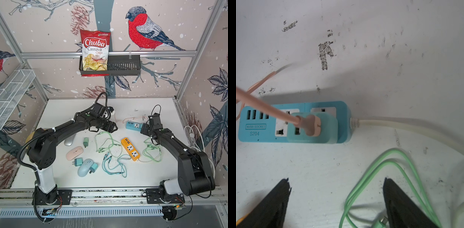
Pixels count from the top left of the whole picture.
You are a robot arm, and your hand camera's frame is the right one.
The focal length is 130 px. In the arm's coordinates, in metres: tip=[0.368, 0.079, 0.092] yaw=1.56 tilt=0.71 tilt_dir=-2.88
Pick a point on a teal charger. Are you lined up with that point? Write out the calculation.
Teal charger: pixel (325, 130)
Spot straight below the gripper: (350, 166)
Offset right in the image ≈ -0.011 m
Offset up in the image ≈ 0.039 m
Image right, in the arm's axes = (cos(yaw), sin(yaw)) = (cos(1.56), sin(1.56)) = (0.011, 1.000)
Image up, in the arm's axes = (-sin(yaw), cos(yaw)) = (-1.000, 0.011)
Move = offset right * image right + offset up * image up = -0.011 * (0.011, 1.000) + 0.039 * (-1.000, 0.011) = (-0.039, -0.011) m
Goal = tip + move = (0.368, 0.079) + (-0.039, -0.011) = (0.329, 0.068) m
Length of the move = sqrt((-0.039)^2 + (-0.011)^2) = 0.041 m
Lined up (within 0.02 m)? 0.041 >= 0.02, so no
